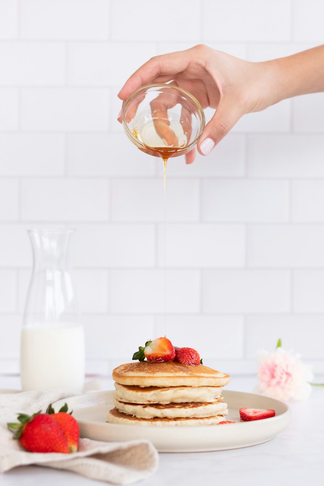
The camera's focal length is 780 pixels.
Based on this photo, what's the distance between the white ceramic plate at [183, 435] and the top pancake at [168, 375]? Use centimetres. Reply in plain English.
The estimated distance from the top pancake at [168, 375] to the white ceramic plate at [183, 435] is 7.3 cm.
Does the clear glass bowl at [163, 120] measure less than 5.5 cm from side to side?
no
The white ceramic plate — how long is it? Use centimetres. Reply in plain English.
In the real world, the longest dimension of the white ceramic plate is about 19.5 cm.
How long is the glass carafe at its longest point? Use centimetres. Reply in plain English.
The span of the glass carafe along its longest direction is 17.9 cm.
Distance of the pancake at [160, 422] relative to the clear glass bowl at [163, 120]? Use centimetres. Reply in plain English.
Going straight from the clear glass bowl at [163, 120] to the pancake at [160, 422] covers 31.4 cm.
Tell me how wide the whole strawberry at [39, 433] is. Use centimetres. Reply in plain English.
The whole strawberry at [39, 433] has a width of 3.2 cm.
